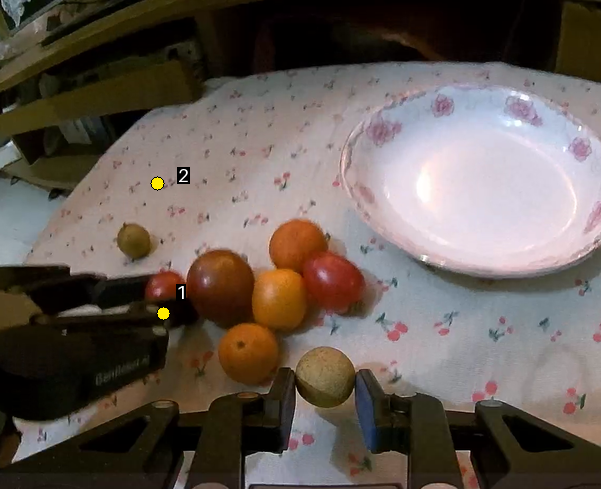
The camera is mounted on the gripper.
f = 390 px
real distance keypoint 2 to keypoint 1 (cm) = 19.1
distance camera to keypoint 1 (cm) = 19.5
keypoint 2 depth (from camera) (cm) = 34.9
